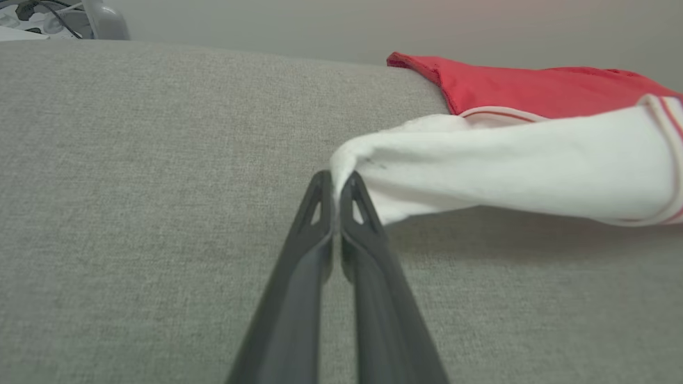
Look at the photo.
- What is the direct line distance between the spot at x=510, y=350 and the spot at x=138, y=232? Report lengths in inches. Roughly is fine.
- 6 inches
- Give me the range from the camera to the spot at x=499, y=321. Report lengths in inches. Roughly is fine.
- 6 inches
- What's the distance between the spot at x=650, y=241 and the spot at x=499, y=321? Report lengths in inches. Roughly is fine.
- 5 inches
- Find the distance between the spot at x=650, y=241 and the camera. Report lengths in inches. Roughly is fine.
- 8 inches
